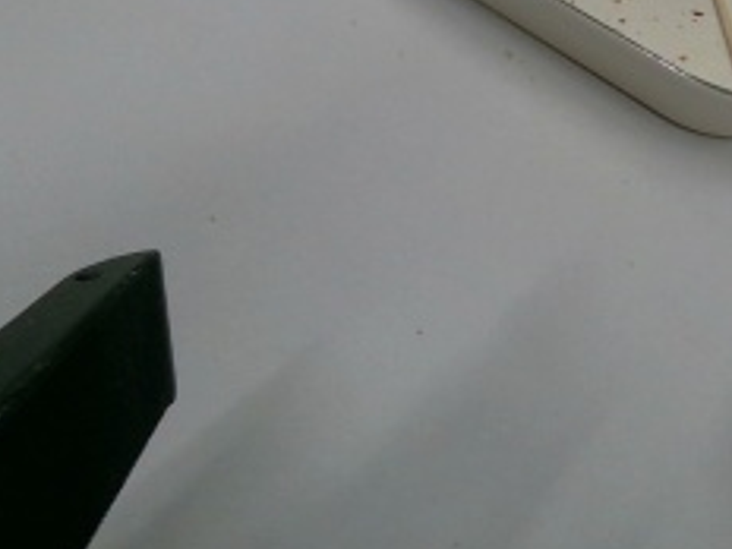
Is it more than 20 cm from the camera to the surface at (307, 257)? no
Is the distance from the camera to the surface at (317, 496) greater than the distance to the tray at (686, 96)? no
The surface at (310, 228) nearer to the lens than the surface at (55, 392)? no
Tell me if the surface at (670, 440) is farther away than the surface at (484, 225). no
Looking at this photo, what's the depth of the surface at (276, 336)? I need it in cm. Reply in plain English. From the lens, the surface at (276, 336) is about 13.5 cm away.
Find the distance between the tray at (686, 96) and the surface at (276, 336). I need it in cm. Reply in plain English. From the tray at (686, 96) to the surface at (276, 336) it is 11.4 cm.
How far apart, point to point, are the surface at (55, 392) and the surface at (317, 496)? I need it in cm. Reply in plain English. A straight line from the surface at (55, 392) to the surface at (317, 496) would be 6.0 cm long.
